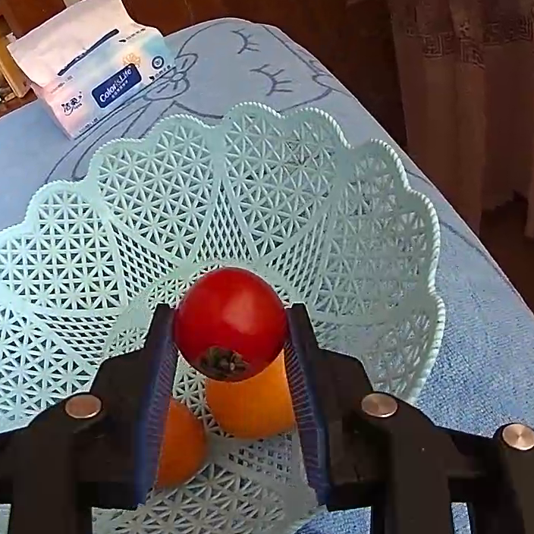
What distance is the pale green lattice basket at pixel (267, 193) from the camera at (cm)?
It's roughly 23.5 cm from the lens.
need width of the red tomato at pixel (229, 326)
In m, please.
I'd put it at 0.027 m.
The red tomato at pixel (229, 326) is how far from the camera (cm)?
It's roughly 10.9 cm from the lens.
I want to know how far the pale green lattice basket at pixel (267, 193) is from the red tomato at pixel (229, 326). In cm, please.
The distance is about 13.2 cm.
